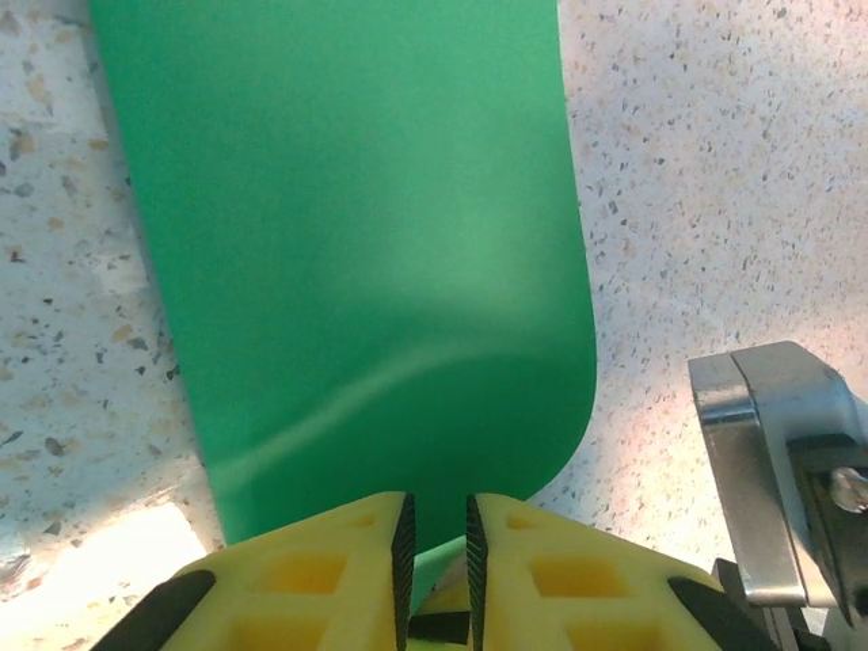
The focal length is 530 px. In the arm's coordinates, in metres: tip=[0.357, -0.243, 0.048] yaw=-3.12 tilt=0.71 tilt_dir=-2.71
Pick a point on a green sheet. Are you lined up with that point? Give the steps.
Green sheet: at (350, 168)
Where the gripper would land, going straight down: (344, 447)
Gap right in the picture: about 0.004 m
Gap up in the picture: about 0.062 m
Picture right, in the arm's axes = (cos(yaw), sin(yaw)) = (cos(-3.12), sin(-3.12)) = (-1.000, -0.022)
Picture up, in the arm's axes = (-sin(yaw), cos(yaw)) = (0.022, -1.000)
Move = gap right * picture right + gap up * picture up = 0.004 * (-1.000, -0.022) + 0.062 * (0.022, -1.000) = (-0.003, -0.062) m
New position = tip + move = (0.357, -0.243) + (-0.003, -0.062) = (0.354, -0.305) m
Distance to move = sqrt((-0.003)^2 + (-0.062)^2) = 0.062 m
Lined up (within 0.02 m)? 0.062 >= 0.02, so no
